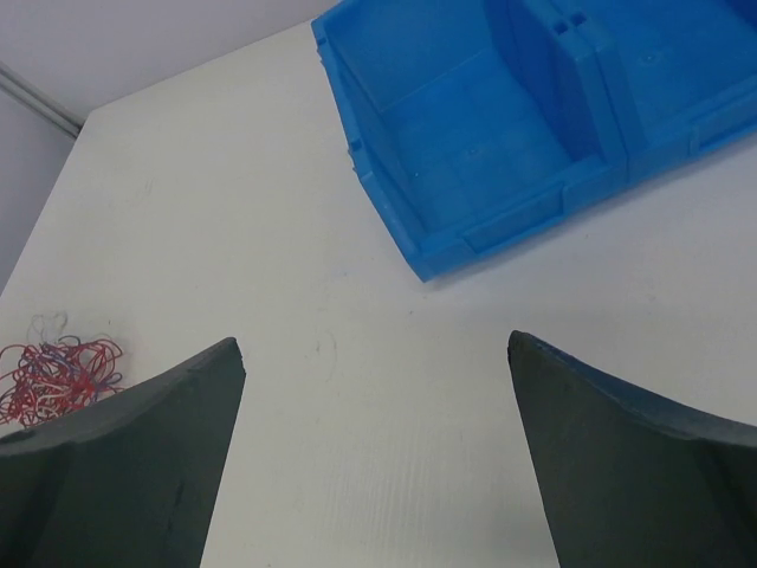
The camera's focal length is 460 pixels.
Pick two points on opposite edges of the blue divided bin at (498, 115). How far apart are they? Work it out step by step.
Actual span ≈ 24.0 cm
Edges: (348, 140), (729, 140)
Apparent span = 729 - 348 = 381 px
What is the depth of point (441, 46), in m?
0.43
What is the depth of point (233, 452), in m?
0.38
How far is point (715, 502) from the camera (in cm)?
5.9
